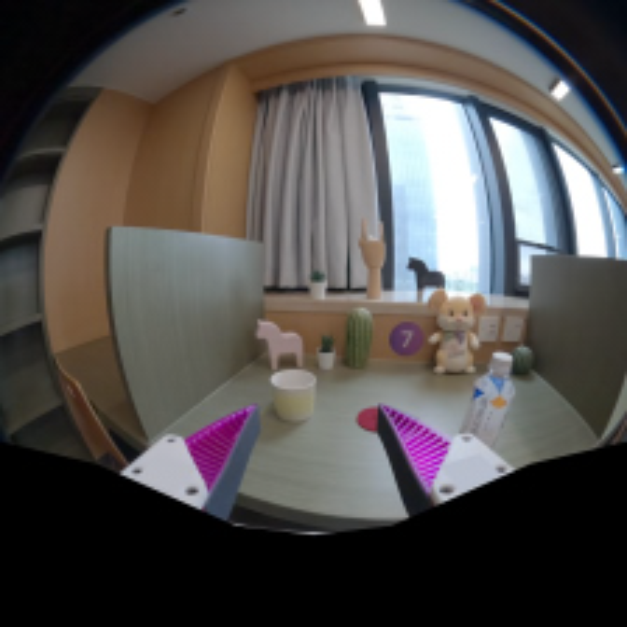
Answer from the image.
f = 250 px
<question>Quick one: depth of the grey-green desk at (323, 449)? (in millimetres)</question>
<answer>around 388mm</answer>
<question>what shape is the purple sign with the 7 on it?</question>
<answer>It's a round disc.</answer>
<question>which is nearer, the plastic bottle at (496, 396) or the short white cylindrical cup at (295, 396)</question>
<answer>the plastic bottle</answer>
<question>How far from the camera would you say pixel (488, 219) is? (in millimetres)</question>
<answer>around 1141mm</answer>
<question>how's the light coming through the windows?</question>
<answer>Bright daylight, partly overexposed</answer>
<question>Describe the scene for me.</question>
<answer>A gripper with magenta ribbed finger pads is held over a desk between two partitions. A paper cup, a bottle, a mouse plush, a pink horse figure and some cactus decorations are on the desk. Behind it are a windowsill with more ornaments, a curtain and large windows.</answer>
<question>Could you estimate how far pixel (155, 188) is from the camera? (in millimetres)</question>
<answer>around 929mm</answer>
